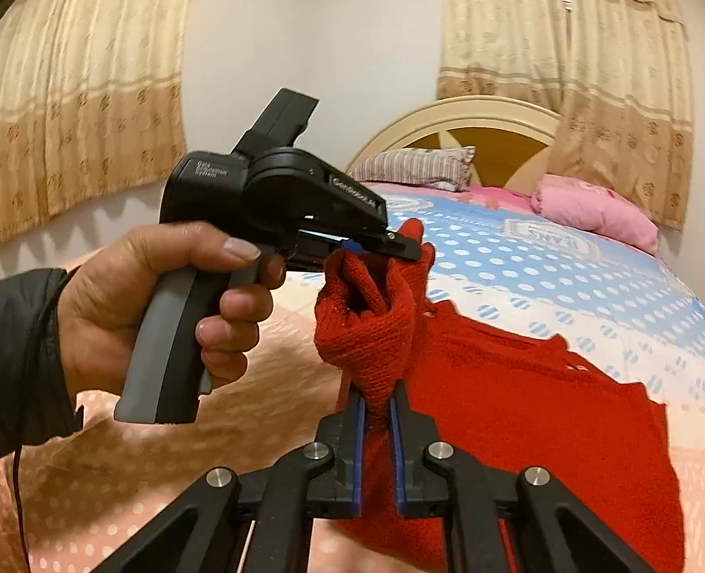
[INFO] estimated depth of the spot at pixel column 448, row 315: 32.7 cm
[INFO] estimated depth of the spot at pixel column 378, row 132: 172.6 cm
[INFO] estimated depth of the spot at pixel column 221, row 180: 13.5 cm
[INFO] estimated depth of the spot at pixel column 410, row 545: 12.2 cm
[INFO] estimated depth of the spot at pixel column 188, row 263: 13.7 cm
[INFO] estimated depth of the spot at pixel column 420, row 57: 144.7 cm
